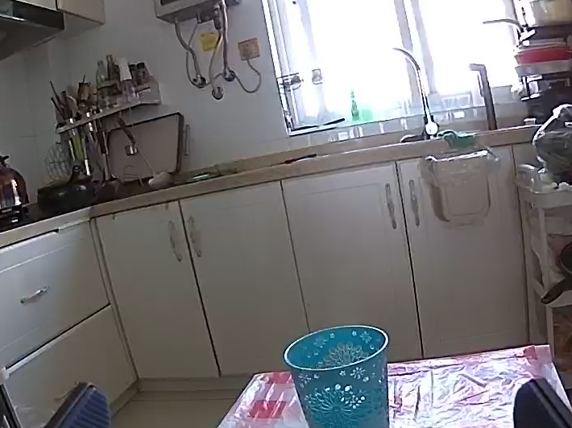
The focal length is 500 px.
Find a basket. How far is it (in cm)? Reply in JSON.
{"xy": [358, 409], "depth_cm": 57.3}
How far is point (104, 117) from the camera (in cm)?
212.0
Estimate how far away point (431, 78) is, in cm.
198.3
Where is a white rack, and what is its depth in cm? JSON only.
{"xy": [537, 202], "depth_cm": 121.3}
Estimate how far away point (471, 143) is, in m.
1.436
